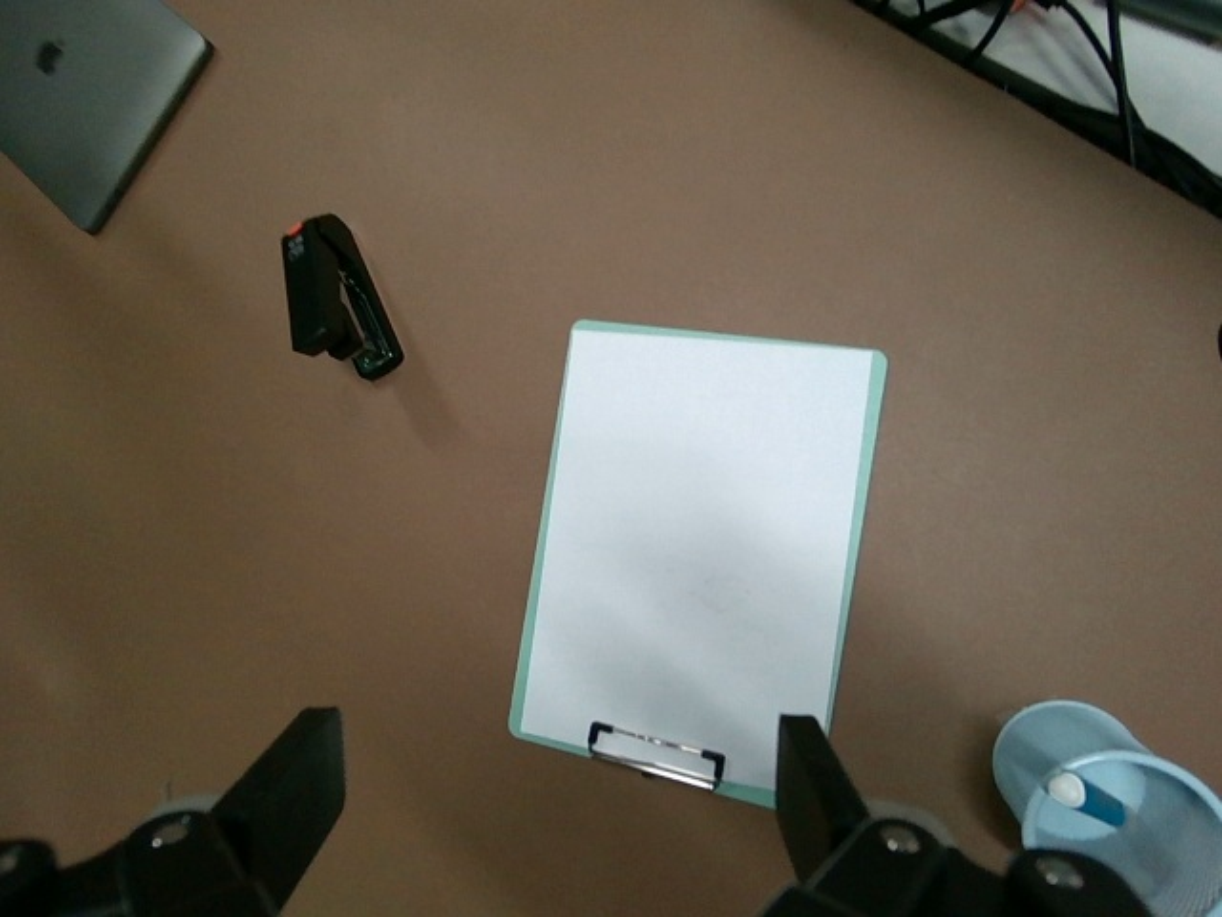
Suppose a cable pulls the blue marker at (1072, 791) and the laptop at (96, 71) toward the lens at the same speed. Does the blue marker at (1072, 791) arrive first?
yes
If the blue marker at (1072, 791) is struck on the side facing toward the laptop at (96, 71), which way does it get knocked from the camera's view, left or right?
right
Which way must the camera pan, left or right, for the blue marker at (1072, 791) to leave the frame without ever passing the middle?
left
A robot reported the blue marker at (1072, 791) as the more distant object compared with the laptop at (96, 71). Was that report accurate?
no
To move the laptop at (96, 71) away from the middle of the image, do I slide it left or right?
left
